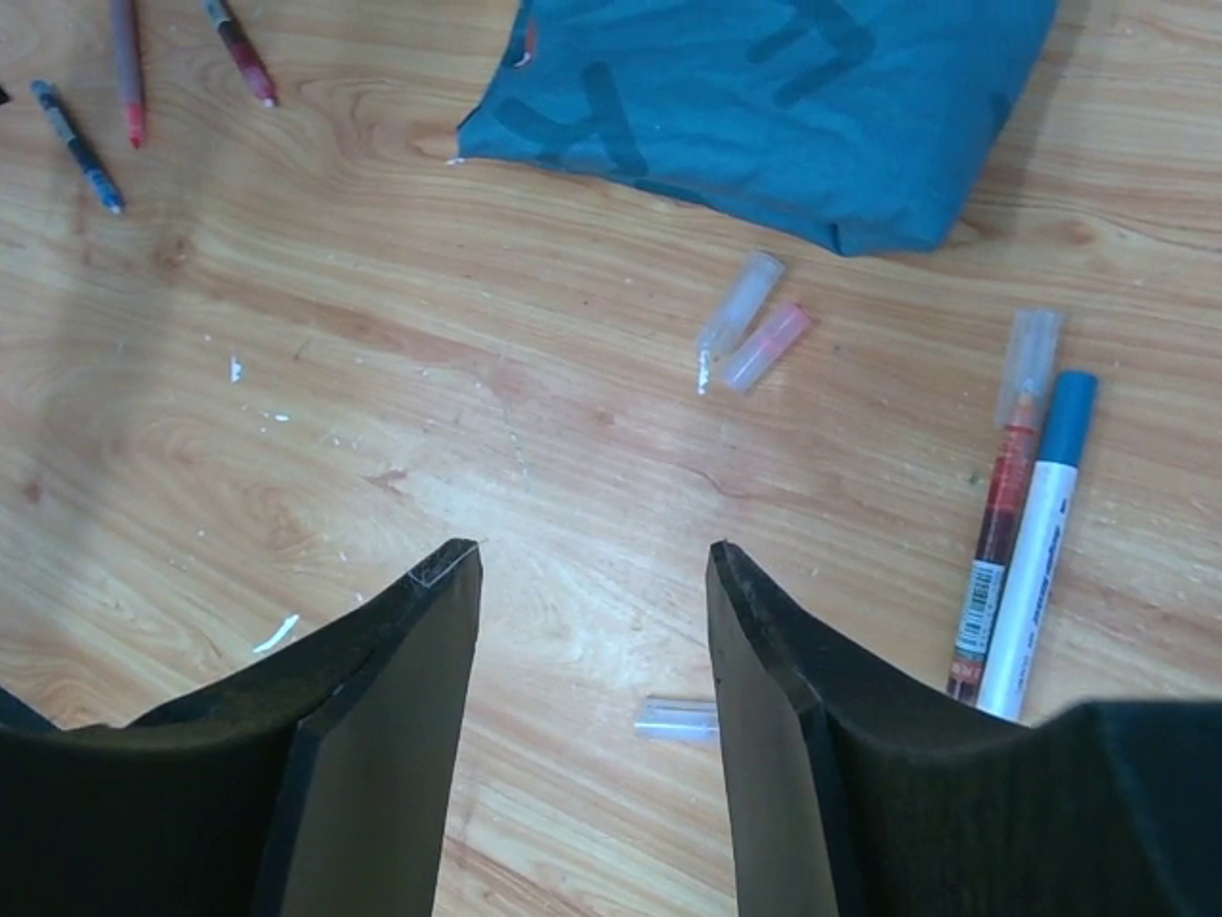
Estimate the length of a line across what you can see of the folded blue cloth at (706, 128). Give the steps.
Physical size ≈ 19.4 cm
Endpoints: (457, 128), (1001, 128)
Size in pixels = 1001 - 457 = 544 px
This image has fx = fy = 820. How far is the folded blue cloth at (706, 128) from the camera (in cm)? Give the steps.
Depth = focal length · physical size / size in pixels = 820 · 19.4 / 544 = 29.2 cm
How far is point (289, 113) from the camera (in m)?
0.419
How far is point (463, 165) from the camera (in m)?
0.374
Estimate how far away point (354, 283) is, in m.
0.395
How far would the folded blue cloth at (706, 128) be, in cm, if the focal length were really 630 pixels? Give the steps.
Depth = focal length · physical size / size in pixels = 630 · 19.4 / 544 = 22.5 cm
